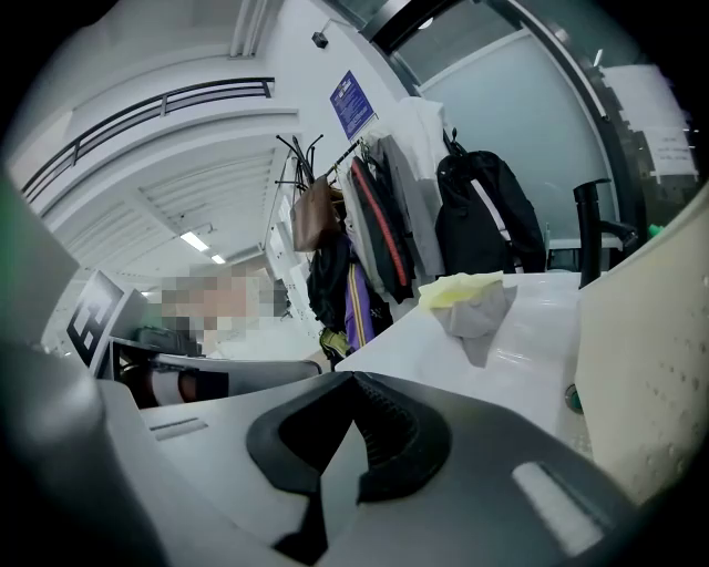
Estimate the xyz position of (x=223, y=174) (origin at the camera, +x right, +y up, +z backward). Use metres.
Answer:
(-1.832, 1.571, -1.701)

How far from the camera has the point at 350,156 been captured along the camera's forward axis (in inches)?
34.33

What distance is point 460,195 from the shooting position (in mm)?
427

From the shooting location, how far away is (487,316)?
0.878ft

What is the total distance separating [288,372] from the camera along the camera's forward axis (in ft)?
0.310

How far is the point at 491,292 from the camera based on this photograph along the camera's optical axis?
279mm

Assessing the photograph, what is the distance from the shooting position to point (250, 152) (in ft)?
5.291

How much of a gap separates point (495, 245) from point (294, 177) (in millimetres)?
1041

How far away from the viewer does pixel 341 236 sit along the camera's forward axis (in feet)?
2.549

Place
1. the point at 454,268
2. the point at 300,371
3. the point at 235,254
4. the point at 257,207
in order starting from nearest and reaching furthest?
the point at 300,371 → the point at 454,268 → the point at 257,207 → the point at 235,254

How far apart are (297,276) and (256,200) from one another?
248.0 cm

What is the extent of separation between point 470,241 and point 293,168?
104.0 centimetres

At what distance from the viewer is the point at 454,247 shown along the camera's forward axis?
47.8 cm

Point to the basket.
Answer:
(648, 356)

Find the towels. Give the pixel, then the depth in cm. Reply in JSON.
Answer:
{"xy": [466, 296], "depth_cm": 29.9}

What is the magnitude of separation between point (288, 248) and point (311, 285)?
1139 millimetres

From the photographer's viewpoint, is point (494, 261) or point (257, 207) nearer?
point (494, 261)

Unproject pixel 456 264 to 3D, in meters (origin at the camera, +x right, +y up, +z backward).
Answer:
(0.322, 0.075, -0.484)

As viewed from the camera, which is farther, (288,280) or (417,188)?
(288,280)
